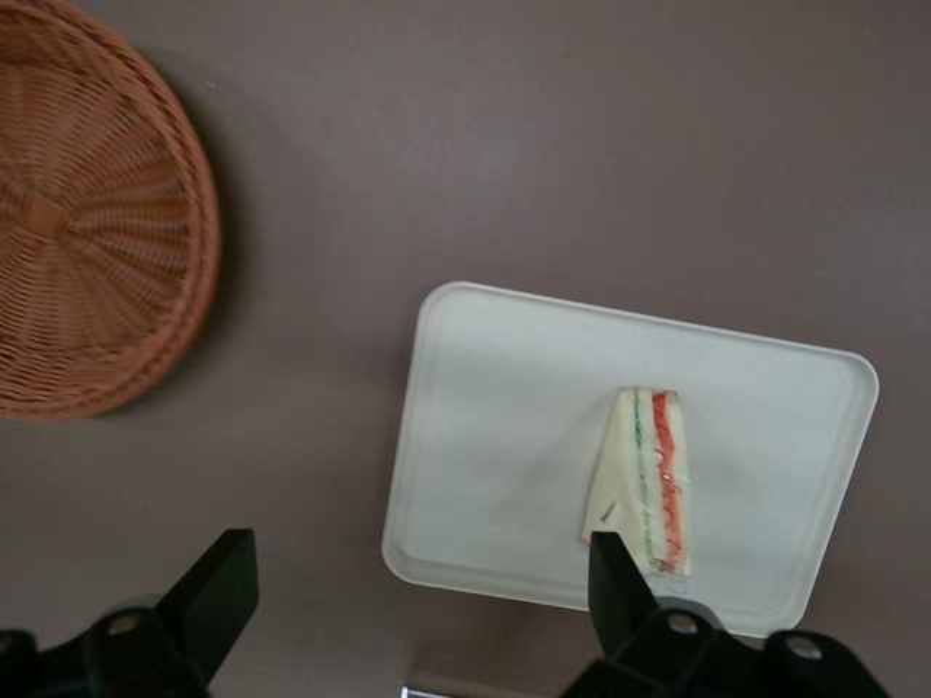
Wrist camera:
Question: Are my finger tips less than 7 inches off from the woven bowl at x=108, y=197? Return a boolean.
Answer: False

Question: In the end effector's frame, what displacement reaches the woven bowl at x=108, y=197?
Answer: Left 10.1 inches, then up 5.0 inches, then forward 11.2 inches

